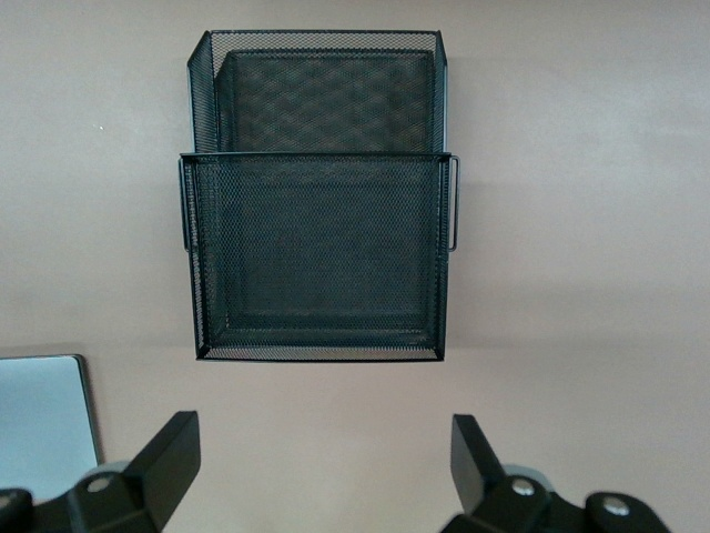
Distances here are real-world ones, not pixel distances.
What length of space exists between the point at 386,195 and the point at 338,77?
0.502ft

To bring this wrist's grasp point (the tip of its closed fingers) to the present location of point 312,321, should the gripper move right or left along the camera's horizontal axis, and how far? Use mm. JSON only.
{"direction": "left", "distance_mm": 48}

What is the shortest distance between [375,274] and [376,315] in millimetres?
54

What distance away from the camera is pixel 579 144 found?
1.736 ft

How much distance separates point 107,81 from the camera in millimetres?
522

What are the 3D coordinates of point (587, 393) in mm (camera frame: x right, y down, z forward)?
(316, 172, 586)

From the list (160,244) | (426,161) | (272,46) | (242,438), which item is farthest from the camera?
(242,438)

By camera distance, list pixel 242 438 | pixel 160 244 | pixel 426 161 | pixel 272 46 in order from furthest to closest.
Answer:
1. pixel 242 438
2. pixel 160 244
3. pixel 272 46
4. pixel 426 161

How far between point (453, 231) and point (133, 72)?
16.94 inches

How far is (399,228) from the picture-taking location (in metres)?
0.540

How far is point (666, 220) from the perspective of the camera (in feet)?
1.784

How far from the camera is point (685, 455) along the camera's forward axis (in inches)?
23.61

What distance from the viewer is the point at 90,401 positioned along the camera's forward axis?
0.598 meters

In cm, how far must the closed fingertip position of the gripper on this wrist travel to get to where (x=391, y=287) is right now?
39.3

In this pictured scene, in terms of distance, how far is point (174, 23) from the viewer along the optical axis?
510mm

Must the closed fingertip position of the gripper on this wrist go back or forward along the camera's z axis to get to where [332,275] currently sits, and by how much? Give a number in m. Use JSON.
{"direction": "forward", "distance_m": 0.386}

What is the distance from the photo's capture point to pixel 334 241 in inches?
21.35

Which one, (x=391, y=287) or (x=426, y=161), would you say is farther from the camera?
(x=391, y=287)

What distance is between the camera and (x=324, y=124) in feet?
1.723

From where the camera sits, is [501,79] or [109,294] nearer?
[501,79]

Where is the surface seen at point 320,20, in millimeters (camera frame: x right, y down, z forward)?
(-45, -295, 508)

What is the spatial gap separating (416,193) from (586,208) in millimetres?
219

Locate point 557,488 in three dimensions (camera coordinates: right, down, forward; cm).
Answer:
(28.7, 31.6, 61.2)

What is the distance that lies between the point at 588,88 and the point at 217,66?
0.442m

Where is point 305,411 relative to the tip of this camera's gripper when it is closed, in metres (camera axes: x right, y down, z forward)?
(-0.062, 0.139, 0.433)

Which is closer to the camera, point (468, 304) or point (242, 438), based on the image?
point (468, 304)

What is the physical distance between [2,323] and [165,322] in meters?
0.225
